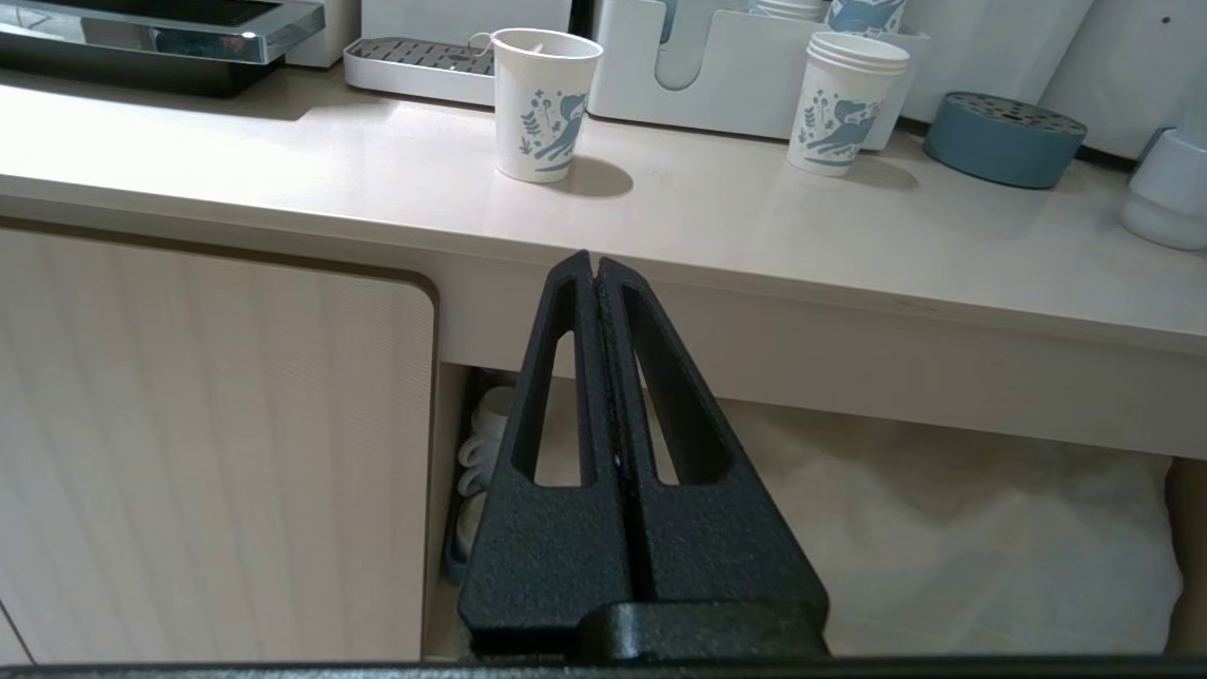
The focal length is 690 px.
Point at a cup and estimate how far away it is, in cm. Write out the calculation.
Pixel: (855, 63)
Endpoints: (827, 175), (861, 37)
Apparent size = √((861 - 827)² + (175 - 37)²) = 142 px
Real size ≈ 11.3 cm
Distance from the camera = focal length · real size / apparent size = 690 · 11.3 / 142 = 54.9 cm
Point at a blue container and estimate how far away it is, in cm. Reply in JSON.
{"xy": [1010, 142], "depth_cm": 59.3}
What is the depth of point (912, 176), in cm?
59.9
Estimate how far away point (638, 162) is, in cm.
54.0
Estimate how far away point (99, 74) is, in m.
0.537
